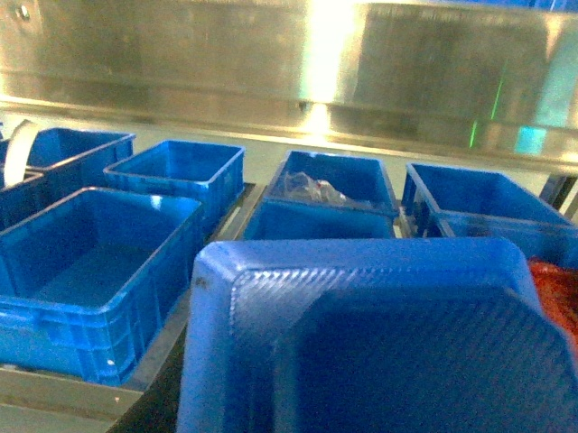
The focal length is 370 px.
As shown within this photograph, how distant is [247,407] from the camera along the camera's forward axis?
93mm

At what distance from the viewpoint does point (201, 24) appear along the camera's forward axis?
9.64 inches

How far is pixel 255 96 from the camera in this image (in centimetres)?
26.6

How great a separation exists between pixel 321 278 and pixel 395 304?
22 mm

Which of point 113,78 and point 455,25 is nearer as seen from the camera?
point 455,25

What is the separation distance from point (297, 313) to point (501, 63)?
0.226 m

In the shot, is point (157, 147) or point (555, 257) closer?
point (555, 257)

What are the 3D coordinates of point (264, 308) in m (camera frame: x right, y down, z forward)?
(-0.009, 0.024, 0.107)

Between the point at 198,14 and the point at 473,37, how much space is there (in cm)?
17.8

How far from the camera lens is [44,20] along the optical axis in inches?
10.29

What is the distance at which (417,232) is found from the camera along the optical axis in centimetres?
109.2

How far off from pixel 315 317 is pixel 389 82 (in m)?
0.203

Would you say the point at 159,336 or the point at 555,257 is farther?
the point at 555,257

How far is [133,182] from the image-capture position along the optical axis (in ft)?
3.250

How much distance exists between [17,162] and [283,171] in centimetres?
68.8

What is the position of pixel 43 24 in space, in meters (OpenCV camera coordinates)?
(-0.182, -0.146, 0.263)

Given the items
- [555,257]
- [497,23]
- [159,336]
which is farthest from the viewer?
[555,257]

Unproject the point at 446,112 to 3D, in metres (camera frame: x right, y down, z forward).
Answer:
(0.104, -0.079, 0.252)

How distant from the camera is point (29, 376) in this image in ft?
1.902

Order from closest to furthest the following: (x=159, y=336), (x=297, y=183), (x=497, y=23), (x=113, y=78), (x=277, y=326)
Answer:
1. (x=277, y=326)
2. (x=497, y=23)
3. (x=113, y=78)
4. (x=159, y=336)
5. (x=297, y=183)

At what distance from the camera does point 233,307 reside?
11.0 cm

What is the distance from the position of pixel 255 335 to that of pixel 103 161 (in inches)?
49.93

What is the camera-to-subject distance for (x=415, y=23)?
22.7 centimetres
